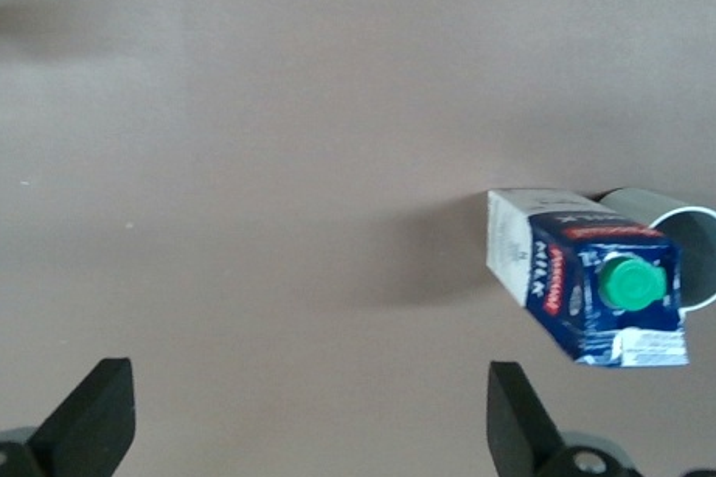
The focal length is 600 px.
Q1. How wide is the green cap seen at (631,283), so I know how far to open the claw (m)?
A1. 0.039

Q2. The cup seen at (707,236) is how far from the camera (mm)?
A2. 490

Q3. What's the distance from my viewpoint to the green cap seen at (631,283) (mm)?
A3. 350

